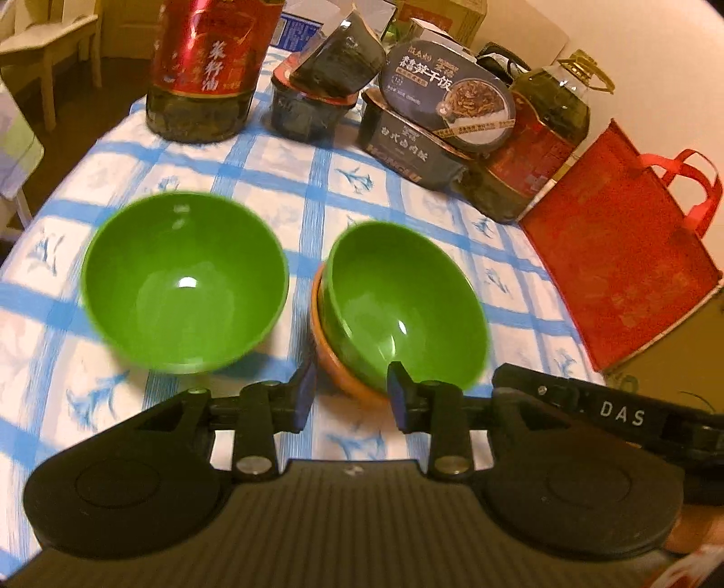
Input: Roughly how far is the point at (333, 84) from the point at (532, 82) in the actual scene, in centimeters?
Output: 30.9
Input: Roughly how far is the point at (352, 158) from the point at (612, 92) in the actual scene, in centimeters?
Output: 44.0
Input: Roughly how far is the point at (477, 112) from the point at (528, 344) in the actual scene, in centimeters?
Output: 33.7
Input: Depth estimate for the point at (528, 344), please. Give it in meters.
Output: 0.411
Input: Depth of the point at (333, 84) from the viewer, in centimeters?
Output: 39.0
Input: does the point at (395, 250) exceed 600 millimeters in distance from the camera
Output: no
